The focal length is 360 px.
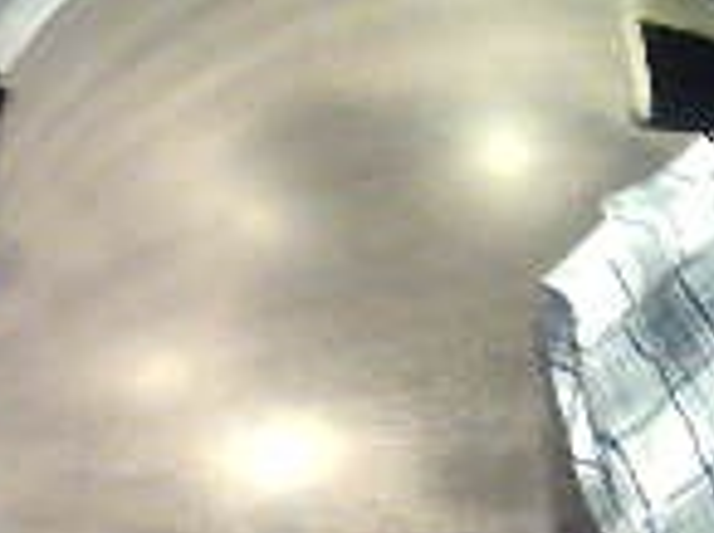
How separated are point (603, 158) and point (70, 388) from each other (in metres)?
0.366

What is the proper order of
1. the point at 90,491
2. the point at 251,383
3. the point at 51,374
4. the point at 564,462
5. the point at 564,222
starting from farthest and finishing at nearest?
the point at 51,374 > the point at 90,491 > the point at 251,383 > the point at 564,222 > the point at 564,462

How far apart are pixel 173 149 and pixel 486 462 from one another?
0.877 feet

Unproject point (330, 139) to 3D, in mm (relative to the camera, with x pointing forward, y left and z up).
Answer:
(202, 13, 67)

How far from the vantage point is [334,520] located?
0.140m

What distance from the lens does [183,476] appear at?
175 millimetres

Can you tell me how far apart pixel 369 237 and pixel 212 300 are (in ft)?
0.300

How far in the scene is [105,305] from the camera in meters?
0.236

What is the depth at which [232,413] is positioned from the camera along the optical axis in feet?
0.574

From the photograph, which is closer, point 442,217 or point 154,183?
point 442,217

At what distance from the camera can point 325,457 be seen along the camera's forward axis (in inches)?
5.96

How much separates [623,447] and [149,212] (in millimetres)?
284

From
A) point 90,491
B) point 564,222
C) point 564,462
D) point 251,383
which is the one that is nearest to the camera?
point 564,462

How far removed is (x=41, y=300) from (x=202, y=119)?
0.217 metres

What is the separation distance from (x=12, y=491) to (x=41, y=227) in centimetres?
29.0

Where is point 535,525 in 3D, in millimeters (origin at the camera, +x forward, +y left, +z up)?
(114, -77, -97)

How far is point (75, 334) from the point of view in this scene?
0.244 m

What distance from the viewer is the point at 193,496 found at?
0.169m

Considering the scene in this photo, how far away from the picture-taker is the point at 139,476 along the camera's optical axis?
0.614ft

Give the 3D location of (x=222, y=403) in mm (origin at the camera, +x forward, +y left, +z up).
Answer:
(179, 73, -68)

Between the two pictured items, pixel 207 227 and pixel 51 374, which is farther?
pixel 51 374

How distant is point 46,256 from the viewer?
29.1cm

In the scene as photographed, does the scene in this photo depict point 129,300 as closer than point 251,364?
No
